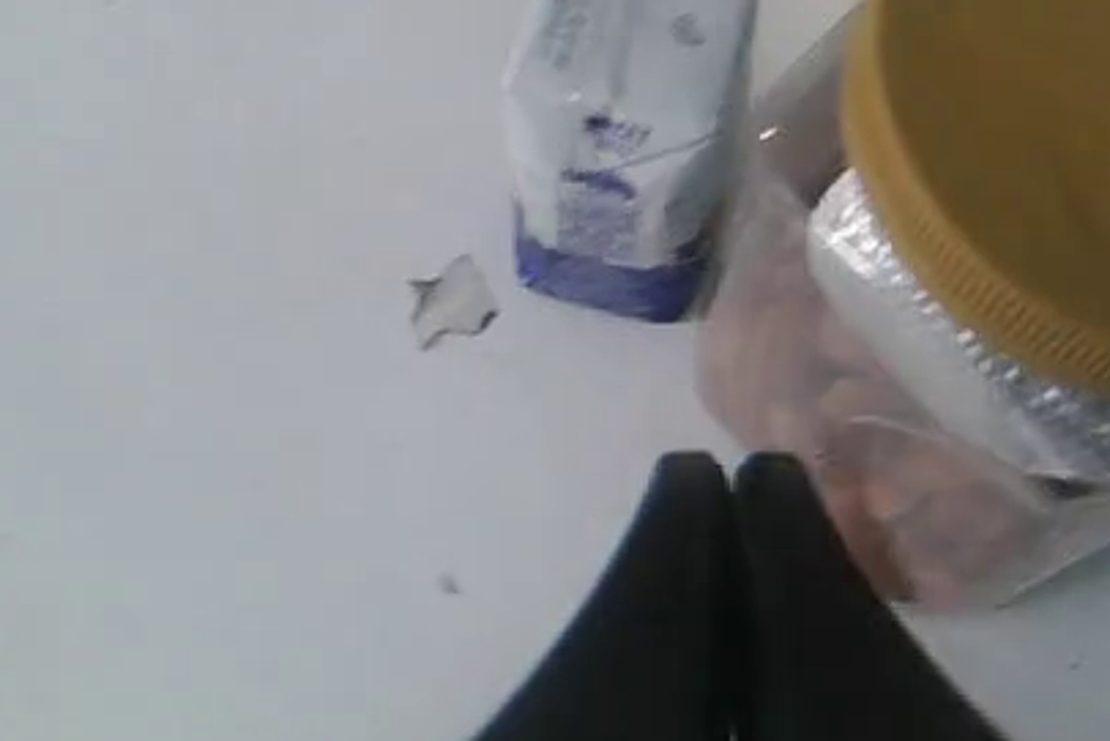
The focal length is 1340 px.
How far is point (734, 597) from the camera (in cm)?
9.2
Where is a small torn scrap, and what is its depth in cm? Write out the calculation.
Position in the image: (452, 307)
Edges: (412, 314), (487, 289)
Size in the image = √((487 - 412)² + (314 - 289)²) = 79 px
Actual size ≈ 1.9 cm
Distance from the camera = focal length × actual size / size in the image = 1340 × 1.9 / 79 = 32.2 cm
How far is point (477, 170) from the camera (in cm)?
35.5
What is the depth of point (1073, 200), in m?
0.193
